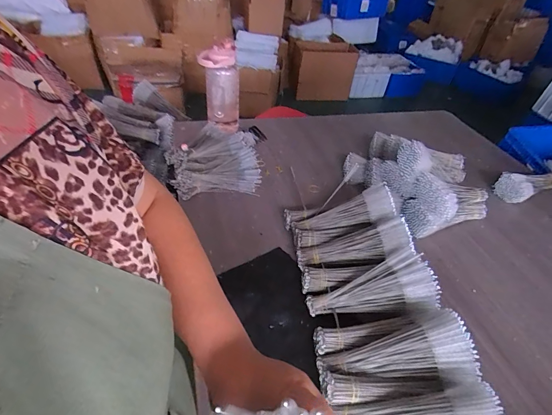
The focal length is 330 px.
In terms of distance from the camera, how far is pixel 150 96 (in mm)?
1365

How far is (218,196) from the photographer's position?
2.967ft

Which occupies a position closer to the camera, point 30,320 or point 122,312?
point 30,320

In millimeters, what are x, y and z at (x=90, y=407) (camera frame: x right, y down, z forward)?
(-84, 90, 147)

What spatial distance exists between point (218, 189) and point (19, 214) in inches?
29.44

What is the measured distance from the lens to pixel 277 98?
100.64 inches

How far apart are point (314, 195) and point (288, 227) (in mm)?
180

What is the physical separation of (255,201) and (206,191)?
0.139 meters

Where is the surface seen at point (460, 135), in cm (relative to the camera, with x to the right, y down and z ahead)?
(74.3, -28.9, 131.2)

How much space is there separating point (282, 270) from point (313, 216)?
16.1 cm

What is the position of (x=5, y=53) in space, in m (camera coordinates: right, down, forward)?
(-0.148, -0.084, 0.178)

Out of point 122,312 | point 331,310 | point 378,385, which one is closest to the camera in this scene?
point 122,312

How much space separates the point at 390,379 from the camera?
51.4cm

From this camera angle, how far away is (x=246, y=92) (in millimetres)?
2534

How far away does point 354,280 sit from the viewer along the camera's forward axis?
0.654m

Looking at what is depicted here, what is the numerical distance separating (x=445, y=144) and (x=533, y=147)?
1.220ft

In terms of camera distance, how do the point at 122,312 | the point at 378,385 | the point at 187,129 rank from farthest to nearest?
the point at 187,129
the point at 378,385
the point at 122,312

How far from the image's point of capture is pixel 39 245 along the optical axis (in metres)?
0.161

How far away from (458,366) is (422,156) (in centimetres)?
53.0

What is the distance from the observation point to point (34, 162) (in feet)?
0.578

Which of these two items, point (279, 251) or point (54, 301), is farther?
point (279, 251)

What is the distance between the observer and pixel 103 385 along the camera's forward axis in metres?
0.156

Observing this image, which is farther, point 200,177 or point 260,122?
point 260,122
